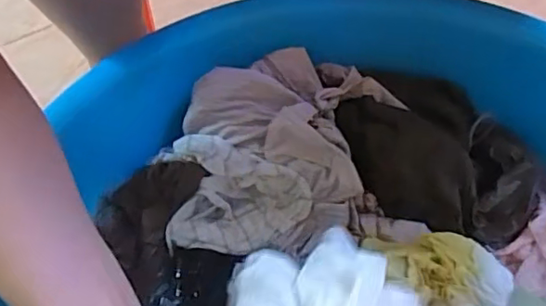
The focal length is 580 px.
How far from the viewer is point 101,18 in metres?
0.423

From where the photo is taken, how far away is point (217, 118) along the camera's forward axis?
1.568 feet

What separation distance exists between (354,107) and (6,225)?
27.9 centimetres

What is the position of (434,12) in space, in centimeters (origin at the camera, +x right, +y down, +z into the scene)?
(13.8, -12.0, 49.6)

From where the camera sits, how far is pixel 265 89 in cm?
47.0

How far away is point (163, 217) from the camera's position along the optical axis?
1.489ft

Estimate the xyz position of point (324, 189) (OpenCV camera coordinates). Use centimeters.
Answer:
(3.9, 2.8, 44.2)

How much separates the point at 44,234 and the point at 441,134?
0.933ft

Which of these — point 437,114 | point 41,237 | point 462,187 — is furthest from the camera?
point 437,114

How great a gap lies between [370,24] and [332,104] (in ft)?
0.304

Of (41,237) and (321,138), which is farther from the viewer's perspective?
(321,138)

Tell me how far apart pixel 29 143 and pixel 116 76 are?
15.5 cm

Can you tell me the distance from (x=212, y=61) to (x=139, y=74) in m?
0.062

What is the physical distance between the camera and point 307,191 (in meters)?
0.453

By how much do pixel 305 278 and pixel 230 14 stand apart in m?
0.254

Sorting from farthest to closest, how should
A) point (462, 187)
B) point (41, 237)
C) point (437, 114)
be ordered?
point (437, 114) → point (462, 187) → point (41, 237)

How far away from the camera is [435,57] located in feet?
1.629

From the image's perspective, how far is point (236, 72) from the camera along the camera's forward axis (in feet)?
1.544

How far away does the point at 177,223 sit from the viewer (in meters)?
0.454

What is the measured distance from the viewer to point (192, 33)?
48.8 cm

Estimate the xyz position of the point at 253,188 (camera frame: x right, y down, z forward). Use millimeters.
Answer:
(-15, 29, 468)

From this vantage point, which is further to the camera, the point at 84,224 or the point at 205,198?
the point at 205,198
